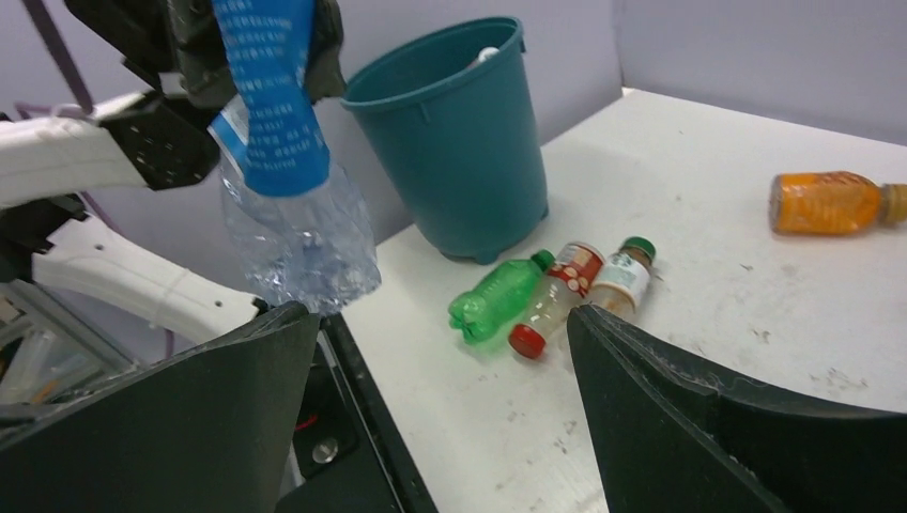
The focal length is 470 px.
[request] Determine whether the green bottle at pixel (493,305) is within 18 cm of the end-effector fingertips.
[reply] no
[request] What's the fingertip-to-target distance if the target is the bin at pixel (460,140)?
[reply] approximately 39.8 cm
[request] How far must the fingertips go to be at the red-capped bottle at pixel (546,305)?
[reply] approximately 39.3 cm
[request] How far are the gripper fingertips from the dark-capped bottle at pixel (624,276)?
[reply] approximately 39.8 cm
